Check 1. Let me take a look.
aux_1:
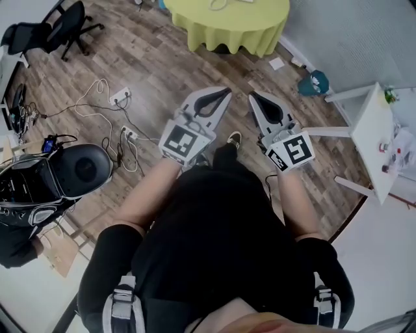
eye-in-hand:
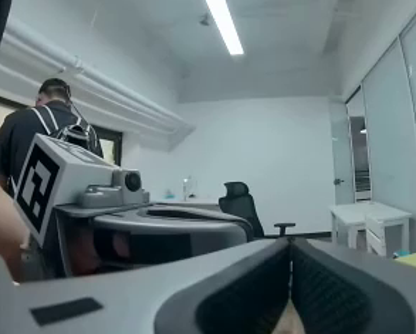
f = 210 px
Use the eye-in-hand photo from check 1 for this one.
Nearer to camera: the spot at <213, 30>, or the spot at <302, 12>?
the spot at <302, 12>

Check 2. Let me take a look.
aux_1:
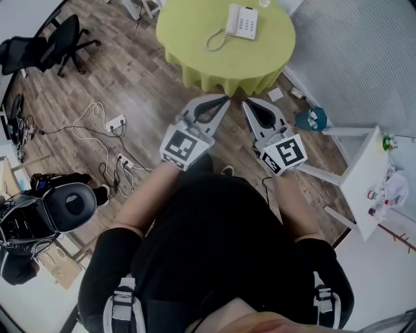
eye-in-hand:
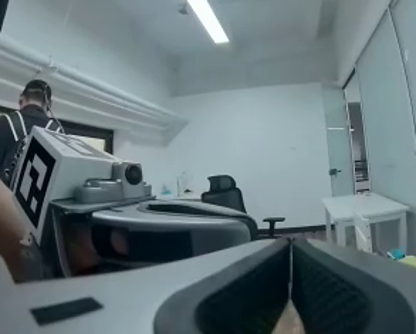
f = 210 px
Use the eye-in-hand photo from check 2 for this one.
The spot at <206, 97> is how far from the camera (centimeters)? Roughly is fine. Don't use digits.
three hundred seventy-seven centimetres

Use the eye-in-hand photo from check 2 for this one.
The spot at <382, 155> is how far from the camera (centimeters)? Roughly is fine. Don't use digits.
one hundred fifty-eight centimetres

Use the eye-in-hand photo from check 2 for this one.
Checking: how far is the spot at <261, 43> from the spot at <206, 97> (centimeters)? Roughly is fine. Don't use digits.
one hundred forty-one centimetres

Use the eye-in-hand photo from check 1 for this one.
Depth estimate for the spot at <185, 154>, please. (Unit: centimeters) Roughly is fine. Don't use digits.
four hundred four centimetres

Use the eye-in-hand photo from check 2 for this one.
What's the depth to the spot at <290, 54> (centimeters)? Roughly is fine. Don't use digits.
three hundred twenty-two centimetres

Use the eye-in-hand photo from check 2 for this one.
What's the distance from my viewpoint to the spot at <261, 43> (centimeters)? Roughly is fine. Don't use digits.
three hundred thirty-nine centimetres

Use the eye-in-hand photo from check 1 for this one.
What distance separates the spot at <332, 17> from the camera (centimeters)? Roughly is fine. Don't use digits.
two hundred twenty-one centimetres

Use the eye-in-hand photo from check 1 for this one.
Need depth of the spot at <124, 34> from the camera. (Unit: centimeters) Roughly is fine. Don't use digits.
two hundred sixty-seven centimetres

